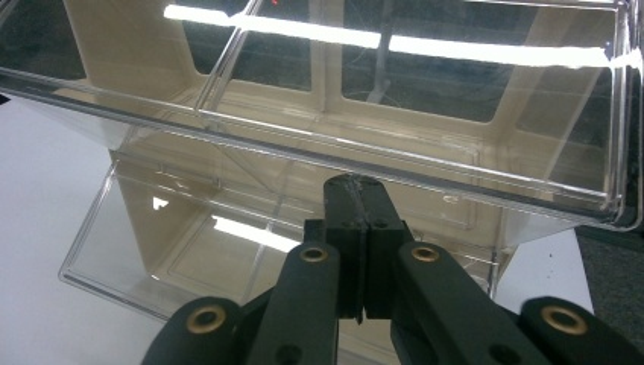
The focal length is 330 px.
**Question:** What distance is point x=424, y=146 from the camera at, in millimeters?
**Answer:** Around 226 mm.

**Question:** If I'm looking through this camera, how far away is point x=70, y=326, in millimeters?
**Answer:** Somewhere near 273 mm.

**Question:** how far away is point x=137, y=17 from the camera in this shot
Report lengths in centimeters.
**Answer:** I'd say 22.3 cm.

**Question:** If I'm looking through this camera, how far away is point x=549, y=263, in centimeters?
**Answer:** Roughly 30.6 cm.

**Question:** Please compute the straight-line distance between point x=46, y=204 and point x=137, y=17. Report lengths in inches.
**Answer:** Roughly 10.8 in in a straight line.

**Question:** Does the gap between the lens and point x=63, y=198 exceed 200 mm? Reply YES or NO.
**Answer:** YES

